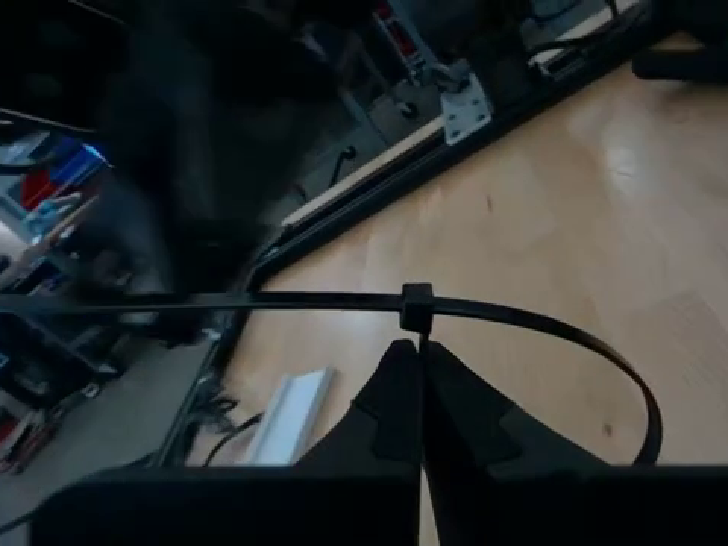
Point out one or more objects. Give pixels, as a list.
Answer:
- ziptie [499,316]

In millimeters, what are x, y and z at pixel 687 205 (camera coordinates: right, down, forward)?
(177, -37, 260)

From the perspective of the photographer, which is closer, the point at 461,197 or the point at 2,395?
the point at 461,197

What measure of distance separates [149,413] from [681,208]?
2783mm

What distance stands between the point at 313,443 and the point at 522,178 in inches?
10.26

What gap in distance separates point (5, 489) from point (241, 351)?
3.658 m

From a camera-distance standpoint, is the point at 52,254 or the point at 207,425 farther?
the point at 52,254

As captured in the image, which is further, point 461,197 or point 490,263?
point 461,197

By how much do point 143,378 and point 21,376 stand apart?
2.877 feet

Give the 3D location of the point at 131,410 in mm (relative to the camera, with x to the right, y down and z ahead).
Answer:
(-1302, 770, 2777)

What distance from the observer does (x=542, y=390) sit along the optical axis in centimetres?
23.5

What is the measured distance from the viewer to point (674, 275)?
0.234 meters

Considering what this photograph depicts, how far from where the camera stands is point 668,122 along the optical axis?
326 mm

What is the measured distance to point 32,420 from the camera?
129.76 inches

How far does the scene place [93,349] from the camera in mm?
3358

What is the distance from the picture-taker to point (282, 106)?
0.143 m

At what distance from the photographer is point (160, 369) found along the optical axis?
297.5 cm

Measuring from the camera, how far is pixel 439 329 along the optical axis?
32.4 centimetres
